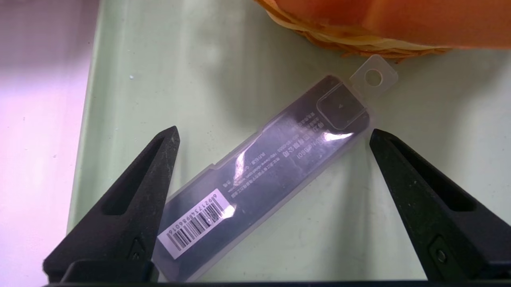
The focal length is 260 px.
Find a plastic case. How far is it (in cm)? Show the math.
Location: (244, 187)
Edges: (249, 138), (296, 193)
Size in pixels = √((296 - 249)² + (193 - 138)²) = 72 px
Physical size ≈ 3.4 cm
Depth = focal length × physical size / size in pixels = 260 × 3.4 / 72 = 12.3 cm
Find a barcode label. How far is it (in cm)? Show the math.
Location: (203, 217)
Edges: (165, 247), (226, 200)
Size in pixels = √((226 - 165)² + (247 - 200)²) = 77 px
Physical size ≈ 3.4 cm
Depth = focal length × physical size / size in pixels = 260 × 3.4 / 77 = 11.5 cm
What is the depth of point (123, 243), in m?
0.068
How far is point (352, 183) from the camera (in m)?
0.133
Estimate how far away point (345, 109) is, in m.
0.126
